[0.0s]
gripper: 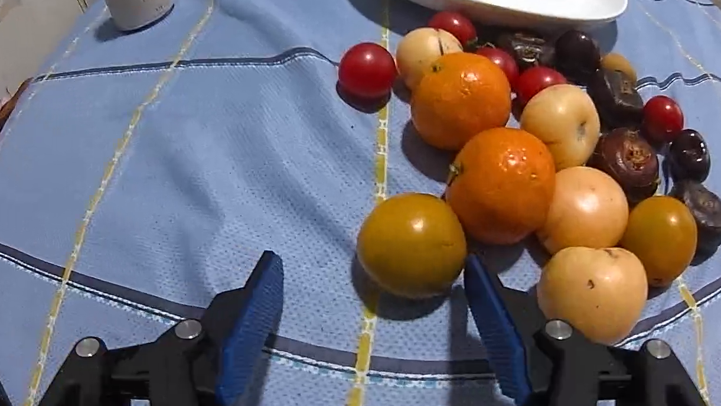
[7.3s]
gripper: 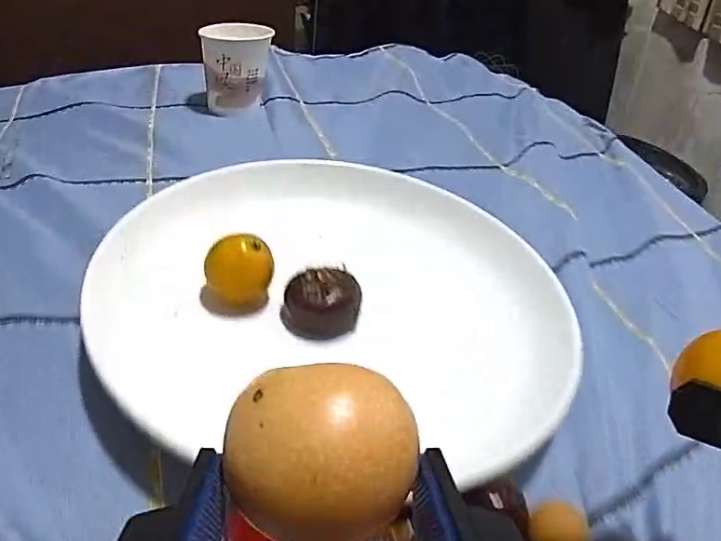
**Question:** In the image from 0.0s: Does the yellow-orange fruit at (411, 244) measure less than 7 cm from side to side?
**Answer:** Yep.

